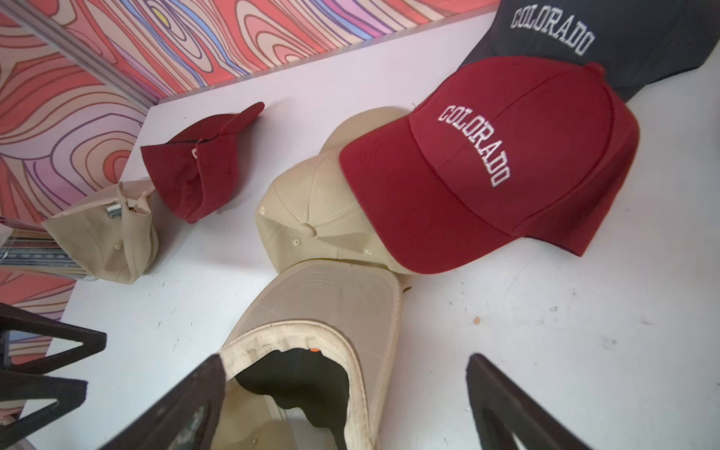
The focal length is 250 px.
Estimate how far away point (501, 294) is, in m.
0.24
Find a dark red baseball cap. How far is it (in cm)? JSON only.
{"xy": [506, 161], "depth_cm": 20.6}
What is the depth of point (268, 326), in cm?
24.8
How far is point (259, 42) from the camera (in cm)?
50.2
